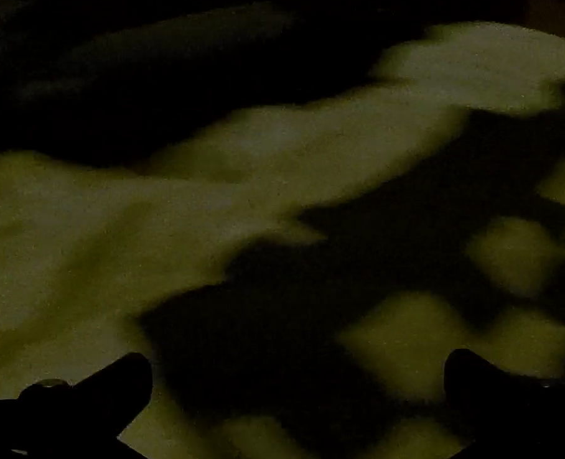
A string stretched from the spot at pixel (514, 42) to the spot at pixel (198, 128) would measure 40.8 centimetres.
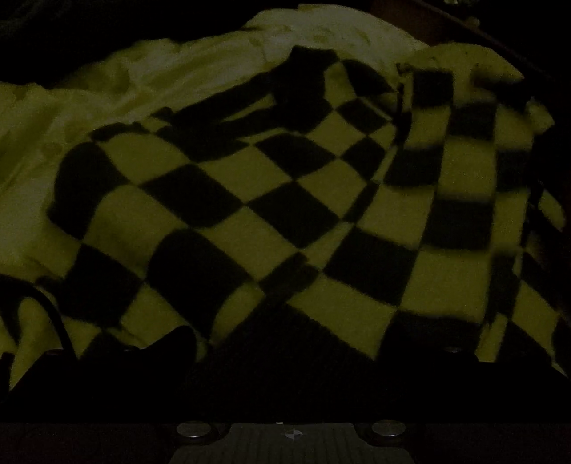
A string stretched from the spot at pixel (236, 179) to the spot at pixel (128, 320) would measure 11.9 centimetres.
